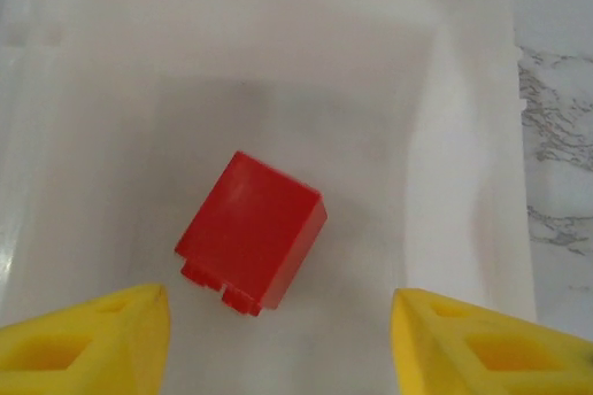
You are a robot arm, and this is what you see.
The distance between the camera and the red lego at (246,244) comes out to 0.134 meters.
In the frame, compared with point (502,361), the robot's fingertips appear higher.
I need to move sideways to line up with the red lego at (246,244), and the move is 0.010 meters left.
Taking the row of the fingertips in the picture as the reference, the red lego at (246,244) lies above it.
